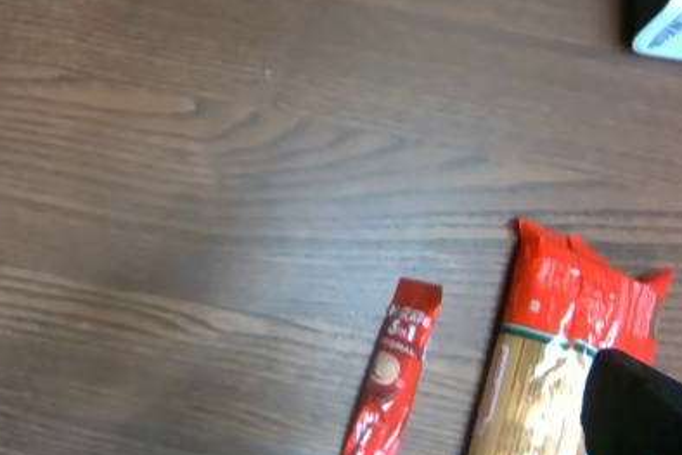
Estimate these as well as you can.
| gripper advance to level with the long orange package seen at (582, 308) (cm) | 18 |
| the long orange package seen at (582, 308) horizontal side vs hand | right |
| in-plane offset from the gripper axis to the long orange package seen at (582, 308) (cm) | right 17, down 13 |
